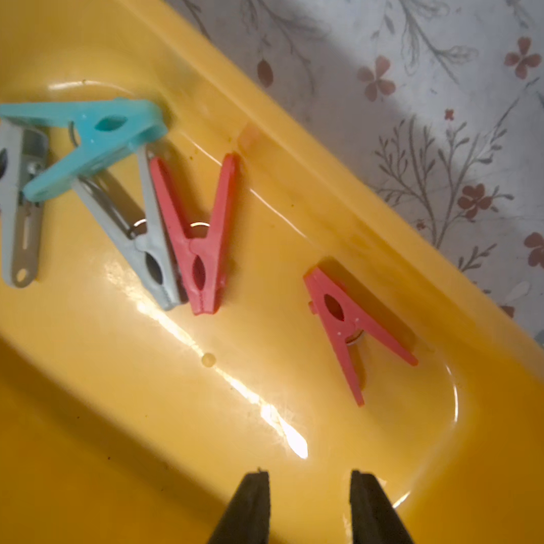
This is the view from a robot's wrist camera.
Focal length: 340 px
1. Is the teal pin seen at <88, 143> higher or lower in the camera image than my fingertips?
Higher.
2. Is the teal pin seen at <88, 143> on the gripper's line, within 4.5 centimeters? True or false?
False.
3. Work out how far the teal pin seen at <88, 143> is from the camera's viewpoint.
11.9 centimeters.
